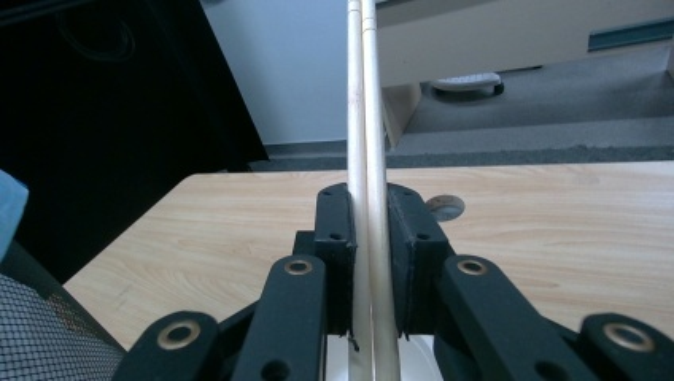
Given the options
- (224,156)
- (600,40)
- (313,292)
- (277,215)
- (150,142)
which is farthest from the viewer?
(224,156)

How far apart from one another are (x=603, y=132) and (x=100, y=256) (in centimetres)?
165.7

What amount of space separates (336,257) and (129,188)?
168.2 centimetres

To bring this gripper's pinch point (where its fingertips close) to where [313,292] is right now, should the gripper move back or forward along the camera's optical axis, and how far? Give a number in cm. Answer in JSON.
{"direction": "back", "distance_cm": 5.0}

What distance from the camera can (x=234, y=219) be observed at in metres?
0.538

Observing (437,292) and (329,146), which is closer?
(437,292)

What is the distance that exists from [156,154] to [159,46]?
471mm

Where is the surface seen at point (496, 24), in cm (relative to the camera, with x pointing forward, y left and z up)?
(122.0, -57.0, 58.9)

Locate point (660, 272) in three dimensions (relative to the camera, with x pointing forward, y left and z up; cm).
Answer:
(27.6, -26.0, -6.6)

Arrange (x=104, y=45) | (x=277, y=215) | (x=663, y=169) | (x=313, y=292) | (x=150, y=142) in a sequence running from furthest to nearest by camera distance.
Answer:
(x=150, y=142) → (x=104, y=45) → (x=277, y=215) → (x=663, y=169) → (x=313, y=292)

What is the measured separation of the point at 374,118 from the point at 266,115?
1891 mm

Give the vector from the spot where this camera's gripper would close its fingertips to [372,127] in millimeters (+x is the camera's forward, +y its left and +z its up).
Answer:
(2, -3, 27)

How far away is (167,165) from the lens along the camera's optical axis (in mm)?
1635

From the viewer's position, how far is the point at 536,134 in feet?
4.771

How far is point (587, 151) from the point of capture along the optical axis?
127.7cm

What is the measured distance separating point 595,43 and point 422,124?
0.815 metres

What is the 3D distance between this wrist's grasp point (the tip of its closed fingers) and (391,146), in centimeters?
165.6

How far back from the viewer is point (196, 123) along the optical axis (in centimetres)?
169.9

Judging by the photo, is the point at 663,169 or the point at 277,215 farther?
the point at 277,215

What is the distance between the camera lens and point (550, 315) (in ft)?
0.904

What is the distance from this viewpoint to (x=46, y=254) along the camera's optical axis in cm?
124.7

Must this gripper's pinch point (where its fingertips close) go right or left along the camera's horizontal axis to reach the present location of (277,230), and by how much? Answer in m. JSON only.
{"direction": "left", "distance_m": 0.091}

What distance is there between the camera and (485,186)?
419 millimetres

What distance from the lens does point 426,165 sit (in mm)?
1532

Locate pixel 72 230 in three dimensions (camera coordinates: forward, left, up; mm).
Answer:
(1314, 1012, -157)

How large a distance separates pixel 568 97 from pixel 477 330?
6.328 ft

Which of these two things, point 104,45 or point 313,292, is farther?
point 104,45
